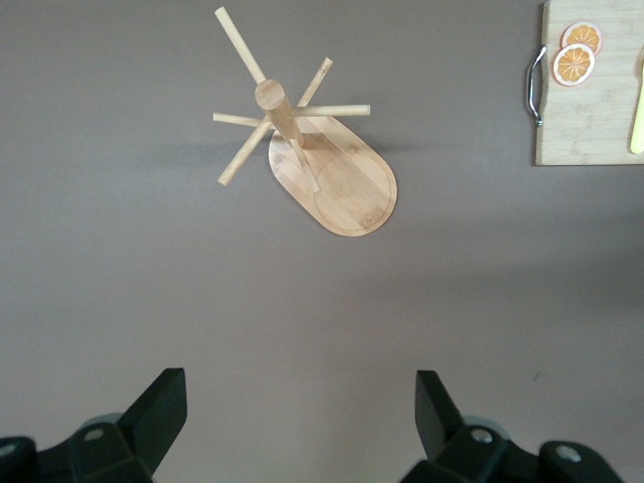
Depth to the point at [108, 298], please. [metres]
0.634 metres
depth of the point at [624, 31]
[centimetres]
57.0 centimetres
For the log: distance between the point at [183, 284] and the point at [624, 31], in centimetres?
77.0 centimetres
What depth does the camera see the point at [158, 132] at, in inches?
23.7 inches
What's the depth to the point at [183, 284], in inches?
24.9 inches
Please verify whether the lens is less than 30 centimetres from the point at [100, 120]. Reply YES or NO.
NO
